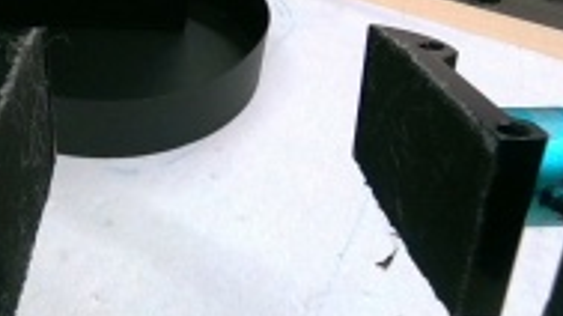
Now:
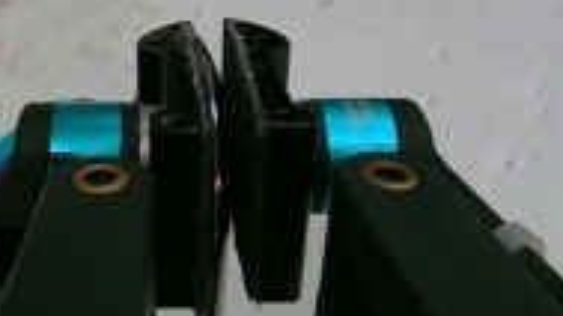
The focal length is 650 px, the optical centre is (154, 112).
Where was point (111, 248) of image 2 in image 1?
on the gripper
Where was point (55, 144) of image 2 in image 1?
on the gripper
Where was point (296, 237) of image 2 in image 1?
on the gripper
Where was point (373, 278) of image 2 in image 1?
on the gripper
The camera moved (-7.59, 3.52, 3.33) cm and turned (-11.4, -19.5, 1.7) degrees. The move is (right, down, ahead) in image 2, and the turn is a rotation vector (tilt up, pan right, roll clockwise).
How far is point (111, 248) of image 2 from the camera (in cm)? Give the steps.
Match in image 1: it moves with the camera, so can't triangulate
Depth ≈ 6.3 cm
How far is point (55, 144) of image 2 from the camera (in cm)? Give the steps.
Match in image 1: it moves with the camera, so can't triangulate
Depth ≈ 8.9 cm
